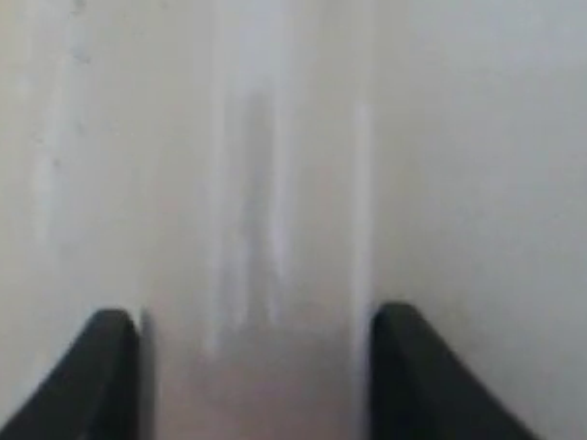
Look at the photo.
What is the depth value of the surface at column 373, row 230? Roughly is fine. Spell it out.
One hundred twenty-five millimetres

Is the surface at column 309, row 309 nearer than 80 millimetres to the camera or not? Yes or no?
No

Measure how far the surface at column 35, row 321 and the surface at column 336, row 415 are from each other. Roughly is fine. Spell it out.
Forty-four millimetres

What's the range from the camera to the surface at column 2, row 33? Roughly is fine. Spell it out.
One hundred twenty-nine millimetres

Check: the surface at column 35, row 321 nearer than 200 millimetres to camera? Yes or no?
Yes

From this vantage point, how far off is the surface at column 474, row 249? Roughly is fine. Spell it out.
One hundred twenty-two millimetres

